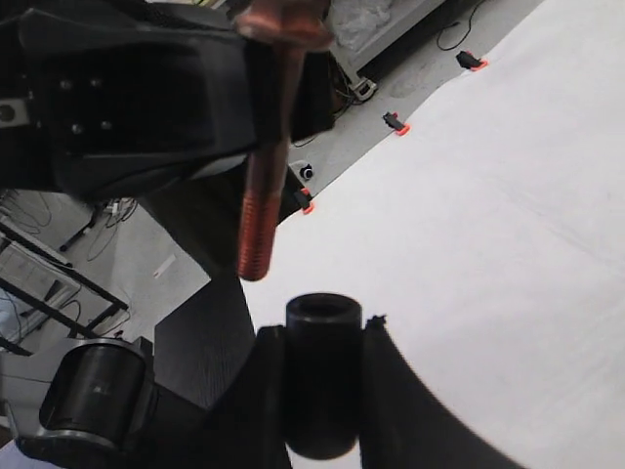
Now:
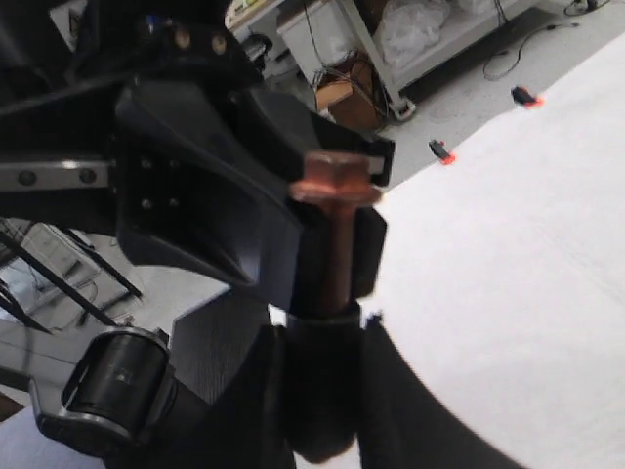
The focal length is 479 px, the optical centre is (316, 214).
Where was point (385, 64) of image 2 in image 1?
[340, 47]
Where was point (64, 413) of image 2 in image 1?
[43, 432]
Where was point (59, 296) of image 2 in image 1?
[42, 319]
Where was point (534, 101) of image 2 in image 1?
[480, 63]
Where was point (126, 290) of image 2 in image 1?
[111, 304]
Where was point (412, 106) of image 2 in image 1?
[373, 85]
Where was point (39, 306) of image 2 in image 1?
[26, 332]
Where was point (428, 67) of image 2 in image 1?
[383, 41]
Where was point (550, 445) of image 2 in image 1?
[524, 391]
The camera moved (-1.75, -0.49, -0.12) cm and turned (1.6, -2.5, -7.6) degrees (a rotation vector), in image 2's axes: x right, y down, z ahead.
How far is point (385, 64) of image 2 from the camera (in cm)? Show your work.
Match in image 1: (340, 47)
Lens distortion: small
Corrected for the turn = (340, 47) rotated by (-1.6, 2.5, 7.6) degrees = (382, 67)
Parallax in x = 382 - 385 = -3 px, too small to triangulate
Depth by eye ~ 269.4 cm
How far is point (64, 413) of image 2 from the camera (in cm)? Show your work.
Match in image 1: (43, 432)
Lens distortion: small
Corrected for the turn = (43, 432) rotated by (-1.6, 2.5, 7.6) degrees = (40, 406)
Parallax in x = 40 - 64 = -24 px
Pixels from centre = 40 - 316 = -276 px
Depth = (focal length * move right - pixels from centre * move ahead) / parallax = (479 * (-1.75) - (-276) * (-0.12)) / (-24) = (-838.25 - 33.12) / (-24) = -871.37 / (-24) = 36.3 cm
